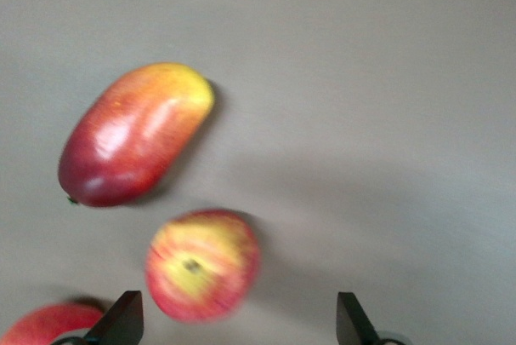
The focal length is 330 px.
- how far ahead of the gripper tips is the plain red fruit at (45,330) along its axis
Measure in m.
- The plain red fruit at (45,330) is 0.052 m ahead.
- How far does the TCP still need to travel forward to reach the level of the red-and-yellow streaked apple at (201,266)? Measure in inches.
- Estimated 1.4 in.
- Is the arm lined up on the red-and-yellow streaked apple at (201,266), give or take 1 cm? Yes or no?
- No
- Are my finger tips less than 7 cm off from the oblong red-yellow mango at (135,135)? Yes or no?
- No
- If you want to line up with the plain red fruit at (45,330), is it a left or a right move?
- Hmm, left.
